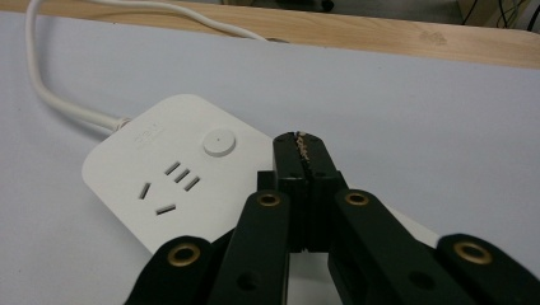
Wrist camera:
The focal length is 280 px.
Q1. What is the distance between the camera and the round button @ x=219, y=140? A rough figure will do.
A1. 12cm

